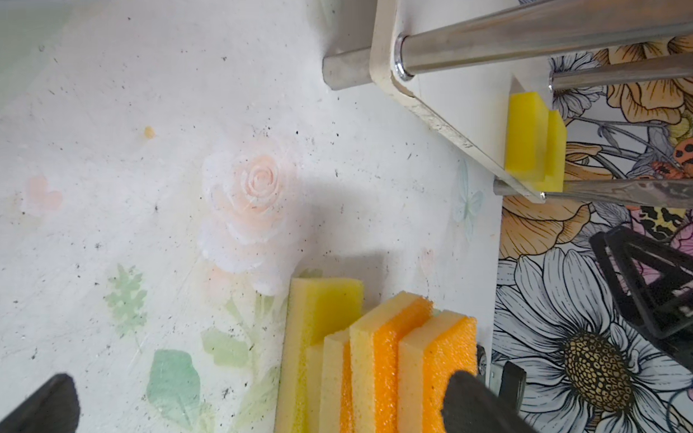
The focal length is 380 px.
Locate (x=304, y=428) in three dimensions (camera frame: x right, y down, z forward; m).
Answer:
(-0.032, 0.136, 0.272)

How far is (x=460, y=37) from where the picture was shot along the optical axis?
239 mm

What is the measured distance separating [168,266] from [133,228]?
3.0 centimetres

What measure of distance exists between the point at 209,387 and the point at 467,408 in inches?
7.14

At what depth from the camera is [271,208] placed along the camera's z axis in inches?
10.34

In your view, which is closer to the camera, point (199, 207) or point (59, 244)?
point (59, 244)

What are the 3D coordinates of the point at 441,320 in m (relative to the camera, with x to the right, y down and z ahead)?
(0.057, 0.061, 0.266)

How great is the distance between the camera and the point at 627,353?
2.274 feet

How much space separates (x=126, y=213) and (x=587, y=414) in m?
0.770

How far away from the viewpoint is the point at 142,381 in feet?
0.628

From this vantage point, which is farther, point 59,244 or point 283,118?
point 283,118

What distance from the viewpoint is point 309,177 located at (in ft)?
0.964

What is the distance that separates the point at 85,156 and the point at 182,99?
6.2 centimetres

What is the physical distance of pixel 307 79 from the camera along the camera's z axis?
285mm

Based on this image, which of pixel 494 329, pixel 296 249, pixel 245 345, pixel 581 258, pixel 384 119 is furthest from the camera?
pixel 494 329

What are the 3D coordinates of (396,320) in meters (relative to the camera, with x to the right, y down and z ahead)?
(0.026, 0.057, 0.242)

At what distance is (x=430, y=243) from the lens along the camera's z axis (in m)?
0.492

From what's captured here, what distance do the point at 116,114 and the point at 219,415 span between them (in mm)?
184

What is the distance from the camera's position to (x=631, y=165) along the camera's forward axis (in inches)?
28.10

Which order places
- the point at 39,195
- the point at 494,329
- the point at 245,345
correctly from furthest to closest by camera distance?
1. the point at 494,329
2. the point at 245,345
3. the point at 39,195

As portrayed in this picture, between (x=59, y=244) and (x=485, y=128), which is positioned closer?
(x=59, y=244)

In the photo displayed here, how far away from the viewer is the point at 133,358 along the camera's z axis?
18.6cm

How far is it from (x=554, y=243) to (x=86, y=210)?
2.496ft
